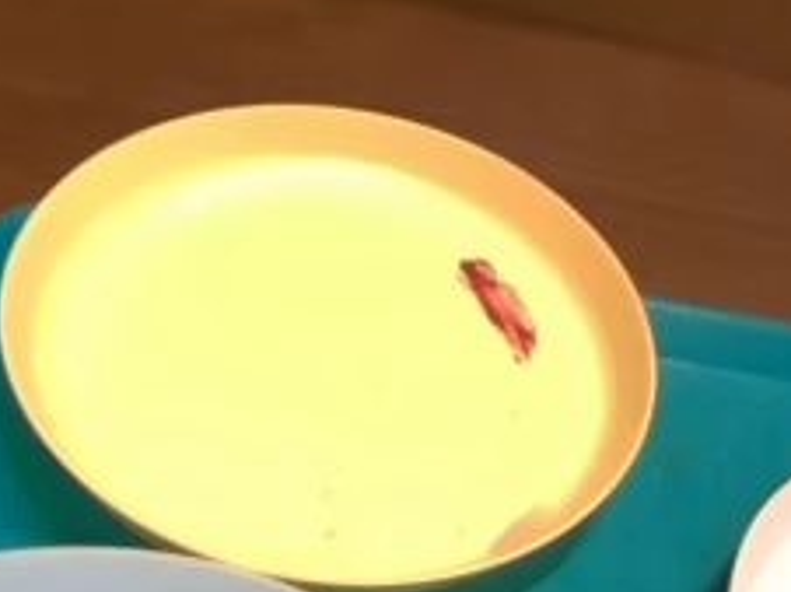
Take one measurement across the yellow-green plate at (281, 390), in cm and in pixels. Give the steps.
Real span ~ 18.2 cm
Opposite edges: (11, 254), (643, 435)
Apparent span = sqrt((643 - 11)**2 + (435 - 254)**2) = 657 px
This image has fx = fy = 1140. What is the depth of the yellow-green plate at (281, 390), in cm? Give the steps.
Depth = focal length * real span / apparent span = 1140 * 18.2 / 657 = 31.6 cm
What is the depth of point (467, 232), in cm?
38.5
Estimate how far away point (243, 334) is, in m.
0.335
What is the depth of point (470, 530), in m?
0.301
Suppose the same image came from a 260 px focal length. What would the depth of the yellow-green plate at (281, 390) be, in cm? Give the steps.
Depth = focal length * real span / apparent span = 260 * 18.2 / 657 = 7.2 cm
